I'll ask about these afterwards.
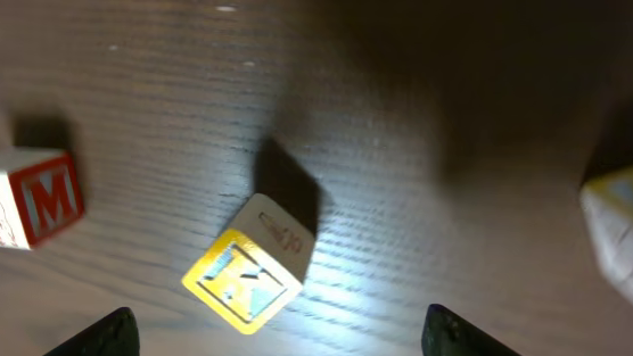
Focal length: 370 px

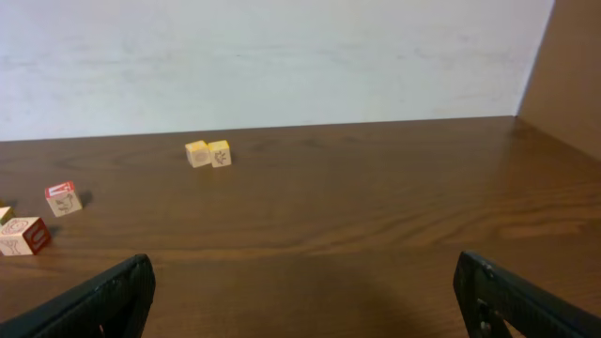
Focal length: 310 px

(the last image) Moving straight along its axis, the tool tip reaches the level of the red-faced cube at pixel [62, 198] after 24.6cm.
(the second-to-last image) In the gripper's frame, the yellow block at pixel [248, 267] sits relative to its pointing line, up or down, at 0.7cm up.
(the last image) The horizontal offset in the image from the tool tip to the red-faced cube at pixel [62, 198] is 28.9cm left.
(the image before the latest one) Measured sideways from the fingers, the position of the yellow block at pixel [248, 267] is 0.7cm left.
